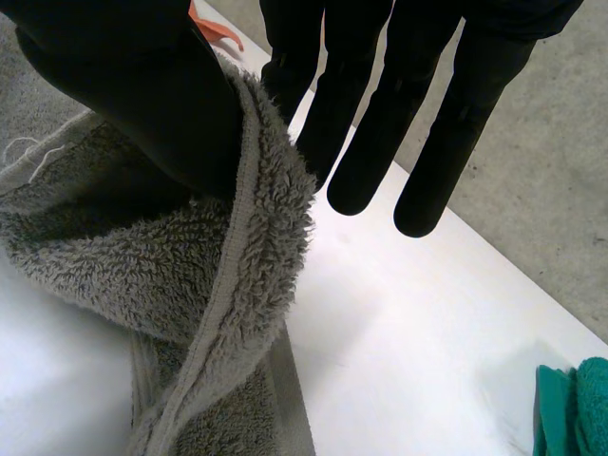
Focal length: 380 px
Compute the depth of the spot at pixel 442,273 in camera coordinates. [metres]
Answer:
0.432 m
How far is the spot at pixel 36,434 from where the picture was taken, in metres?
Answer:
0.141 m
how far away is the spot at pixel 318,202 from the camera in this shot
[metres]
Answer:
0.398 m
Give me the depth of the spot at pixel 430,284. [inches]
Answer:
15.5 in
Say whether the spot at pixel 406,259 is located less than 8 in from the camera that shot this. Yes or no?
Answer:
no
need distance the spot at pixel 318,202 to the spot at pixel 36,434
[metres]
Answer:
0.301 m
